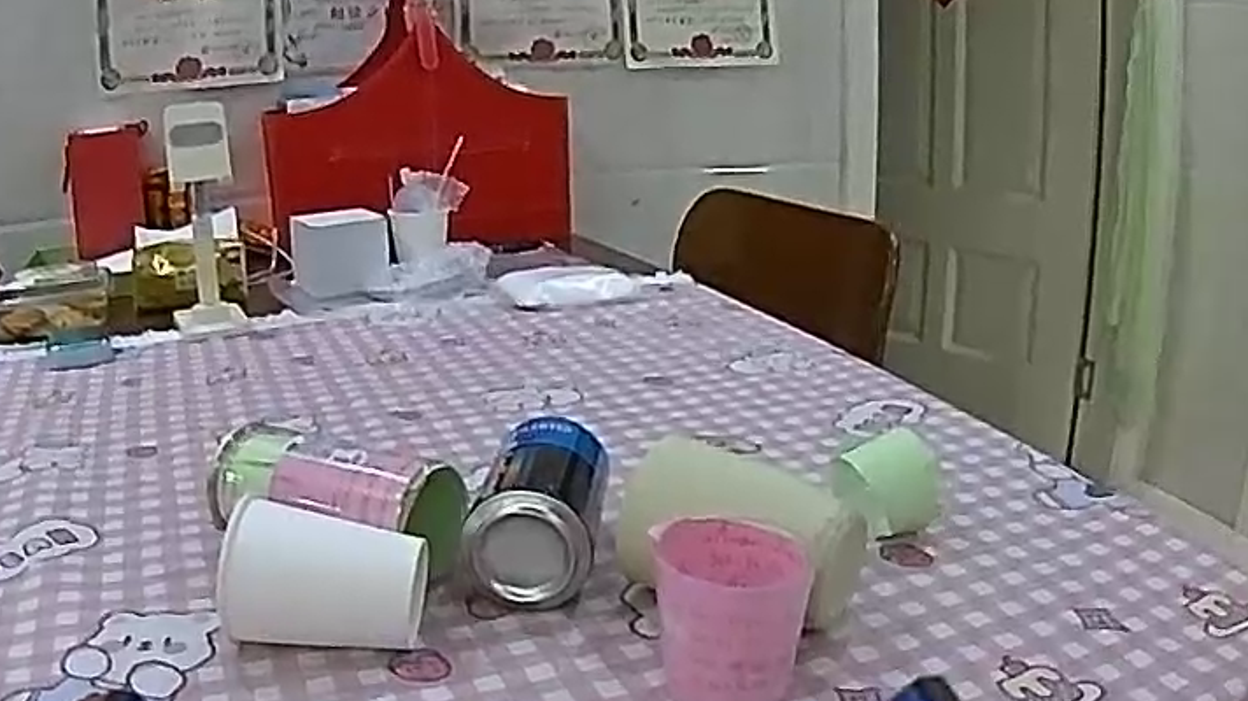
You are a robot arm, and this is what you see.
Suppose the doorway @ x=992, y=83 gets nudged to the left in the picture; would it end up more centred?
Yes.

Going to the white paper cup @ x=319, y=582 after the doorway, would the gripper head left or right?
Left.

Should a person facing the camera turn right to look at the white paper cup?
Yes.

Would a camera move just long enough to touch the white paper cup be too short to touch the doorway?
Yes.

